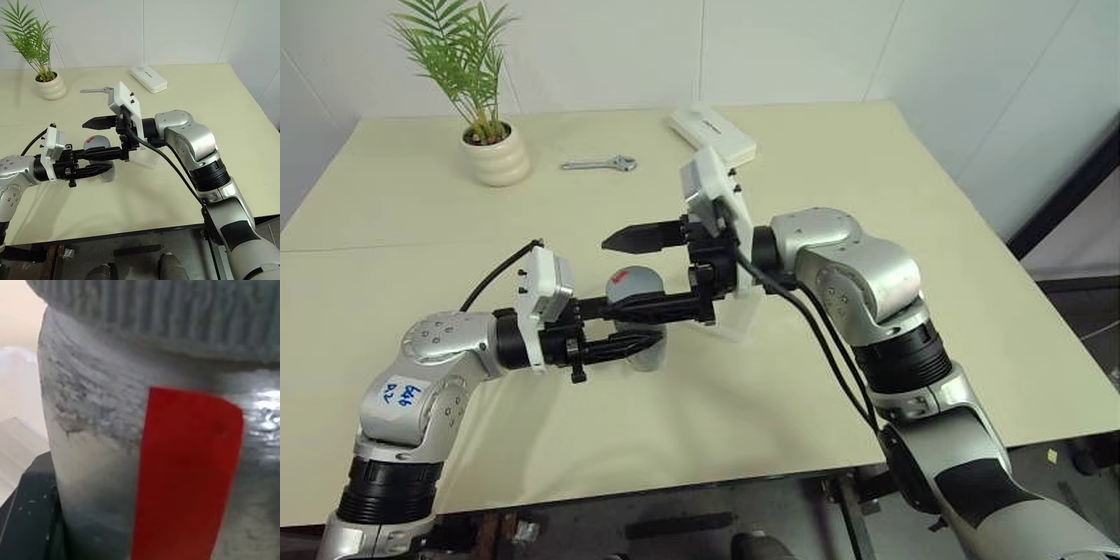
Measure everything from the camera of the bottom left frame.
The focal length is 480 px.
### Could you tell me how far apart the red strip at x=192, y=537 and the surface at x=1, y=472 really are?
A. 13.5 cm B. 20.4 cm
B

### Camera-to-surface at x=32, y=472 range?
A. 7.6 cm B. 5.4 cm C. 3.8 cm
A

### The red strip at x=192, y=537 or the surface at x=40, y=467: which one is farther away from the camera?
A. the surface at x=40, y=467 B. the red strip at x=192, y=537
A

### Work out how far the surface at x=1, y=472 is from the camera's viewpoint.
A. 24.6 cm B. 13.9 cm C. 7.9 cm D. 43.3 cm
A

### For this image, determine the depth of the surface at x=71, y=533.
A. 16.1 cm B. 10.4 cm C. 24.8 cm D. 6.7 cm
D

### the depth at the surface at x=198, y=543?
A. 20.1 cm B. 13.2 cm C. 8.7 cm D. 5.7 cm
D

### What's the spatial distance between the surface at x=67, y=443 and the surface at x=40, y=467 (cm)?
1.9 cm

